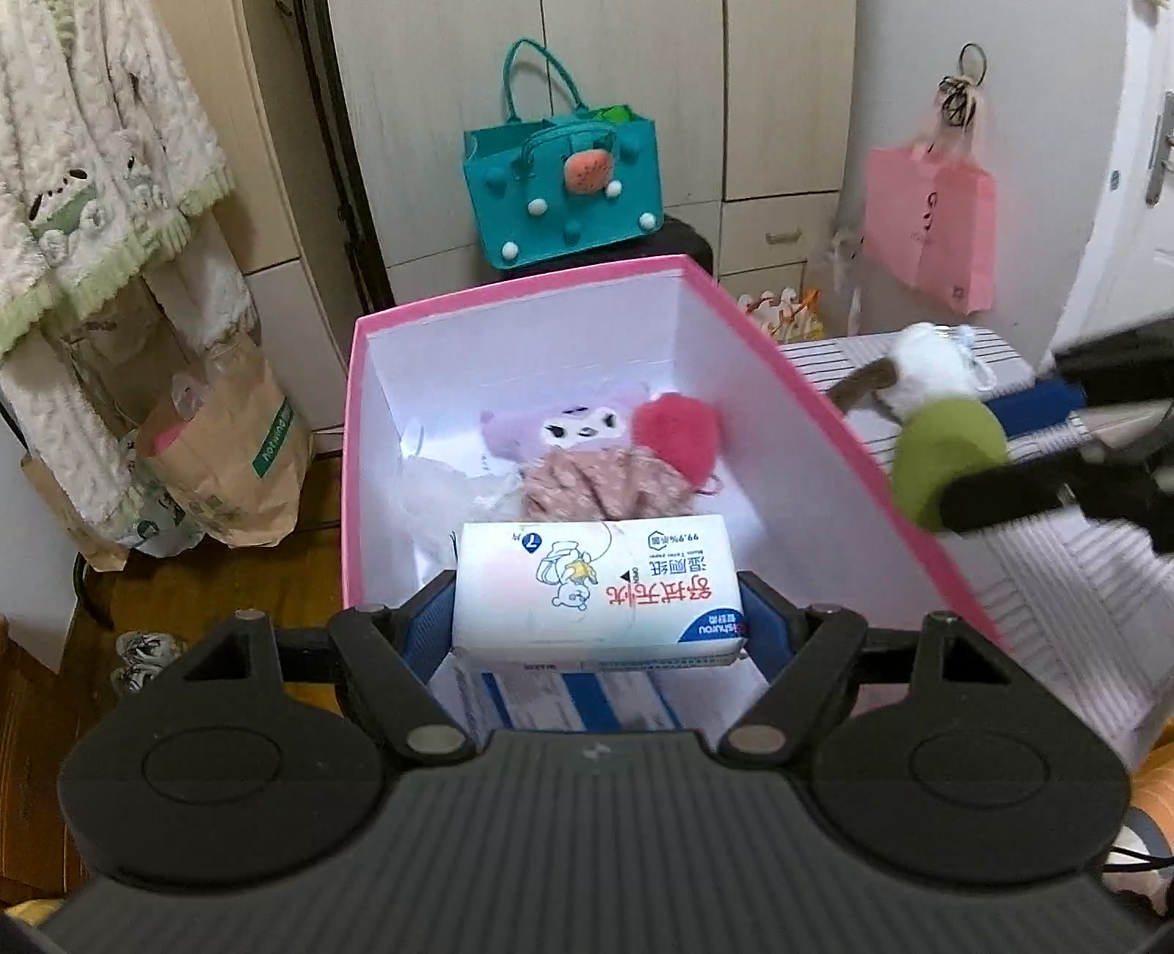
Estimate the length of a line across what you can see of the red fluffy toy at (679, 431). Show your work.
Real size ≈ 5.2 cm
Endpoints: (644, 404), (716, 459)
Apparent size = √((716 - 644)² + (459 - 404)²) = 91 px
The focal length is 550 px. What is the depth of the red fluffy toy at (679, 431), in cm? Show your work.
Distance = focal length × real size / apparent size = 550 × 5.2 / 91 = 31.4 cm
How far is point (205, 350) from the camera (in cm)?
85.0
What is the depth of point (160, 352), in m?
0.876
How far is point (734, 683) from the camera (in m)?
0.238
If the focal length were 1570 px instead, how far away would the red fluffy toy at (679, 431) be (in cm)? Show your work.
Distance = focal length × real size / apparent size = 1570 × 5.2 / 91 = 89.7 cm
